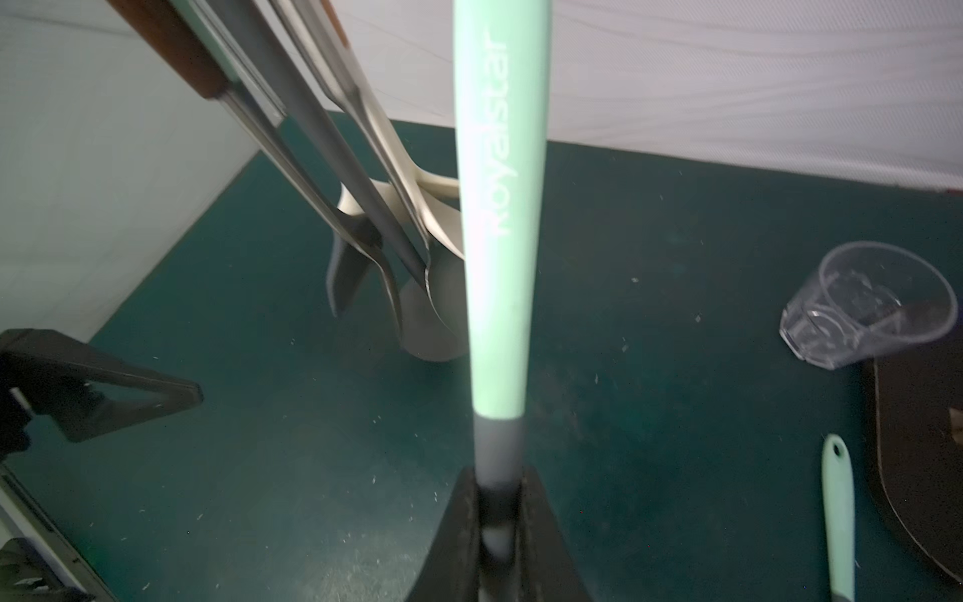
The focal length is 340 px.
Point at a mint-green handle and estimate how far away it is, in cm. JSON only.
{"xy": [503, 44], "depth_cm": 5.1}
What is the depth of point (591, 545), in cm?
30.5
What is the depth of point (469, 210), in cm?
6.2
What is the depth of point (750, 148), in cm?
45.3
